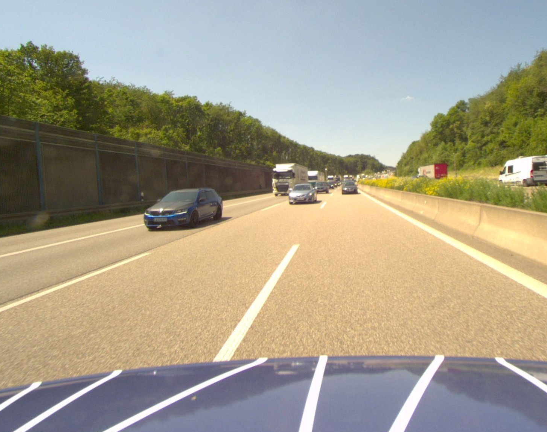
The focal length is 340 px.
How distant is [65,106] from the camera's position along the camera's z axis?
4864 cm

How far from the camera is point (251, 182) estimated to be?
5522 cm

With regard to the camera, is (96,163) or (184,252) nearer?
(184,252)

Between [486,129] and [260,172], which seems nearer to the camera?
[260,172]

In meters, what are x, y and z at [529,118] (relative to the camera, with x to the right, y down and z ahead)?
(49.61, -18.72, 58.18)

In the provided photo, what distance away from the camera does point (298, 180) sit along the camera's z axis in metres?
45.7

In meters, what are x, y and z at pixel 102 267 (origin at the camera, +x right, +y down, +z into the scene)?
(-3.56, 1.06, 8.20)

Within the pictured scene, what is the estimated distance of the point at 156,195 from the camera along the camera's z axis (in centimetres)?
2828

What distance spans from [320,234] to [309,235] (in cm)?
37

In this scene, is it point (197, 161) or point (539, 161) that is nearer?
point (539, 161)

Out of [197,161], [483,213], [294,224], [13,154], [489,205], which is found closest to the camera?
[483,213]

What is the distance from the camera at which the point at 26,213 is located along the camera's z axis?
1763 cm

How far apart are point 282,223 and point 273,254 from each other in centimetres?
578

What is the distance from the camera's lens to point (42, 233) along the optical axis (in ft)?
51.1

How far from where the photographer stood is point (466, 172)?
216 ft

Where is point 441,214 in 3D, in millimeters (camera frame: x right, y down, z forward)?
(5630, -33, 10677)

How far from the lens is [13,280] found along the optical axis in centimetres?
763

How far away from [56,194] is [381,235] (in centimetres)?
1686

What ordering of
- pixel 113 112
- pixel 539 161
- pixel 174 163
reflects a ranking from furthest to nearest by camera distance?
pixel 113 112 > pixel 174 163 > pixel 539 161

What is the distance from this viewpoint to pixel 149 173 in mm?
27526

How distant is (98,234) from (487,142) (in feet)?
261

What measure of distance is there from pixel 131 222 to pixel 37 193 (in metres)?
4.55

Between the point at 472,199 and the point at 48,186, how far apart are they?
1928 cm
